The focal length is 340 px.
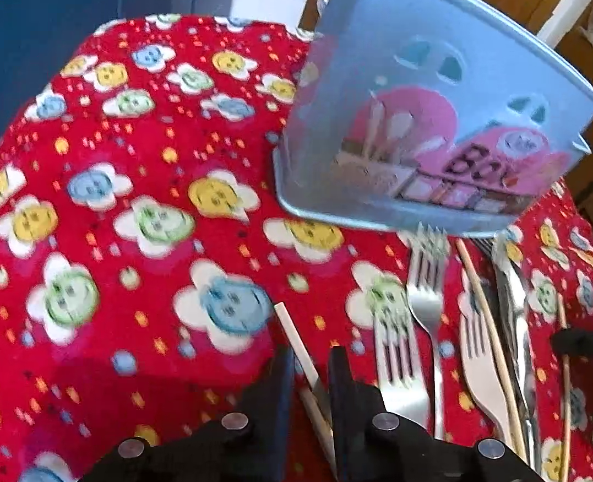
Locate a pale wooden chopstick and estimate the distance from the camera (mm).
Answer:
(291, 331), 137 mm

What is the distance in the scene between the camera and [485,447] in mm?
58

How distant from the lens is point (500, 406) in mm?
137

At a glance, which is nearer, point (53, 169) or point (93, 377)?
point (93, 377)

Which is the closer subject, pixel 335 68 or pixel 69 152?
pixel 335 68

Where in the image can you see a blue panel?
[18, 0]

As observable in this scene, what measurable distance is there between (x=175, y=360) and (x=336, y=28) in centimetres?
15.0

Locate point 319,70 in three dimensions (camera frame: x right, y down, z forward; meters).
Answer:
(0.010, -0.077, 0.140)

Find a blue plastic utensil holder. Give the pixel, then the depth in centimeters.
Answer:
(431,122), 13.8 centimeters

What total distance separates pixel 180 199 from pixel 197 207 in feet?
0.04

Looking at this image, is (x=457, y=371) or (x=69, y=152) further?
(x=69, y=152)

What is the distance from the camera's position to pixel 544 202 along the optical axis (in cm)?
29.6

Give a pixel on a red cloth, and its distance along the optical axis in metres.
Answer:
[101,199], 0.163 metres

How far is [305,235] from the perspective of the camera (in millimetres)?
169

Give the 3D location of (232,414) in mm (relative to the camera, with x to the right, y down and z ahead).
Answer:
(-17, 43, 77)

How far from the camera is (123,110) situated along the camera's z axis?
209 millimetres

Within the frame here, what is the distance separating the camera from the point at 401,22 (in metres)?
0.10

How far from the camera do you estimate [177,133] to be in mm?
207

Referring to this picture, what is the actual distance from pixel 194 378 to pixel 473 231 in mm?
205

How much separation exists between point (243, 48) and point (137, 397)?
0.30 metres

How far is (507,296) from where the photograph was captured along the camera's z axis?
0.17 metres
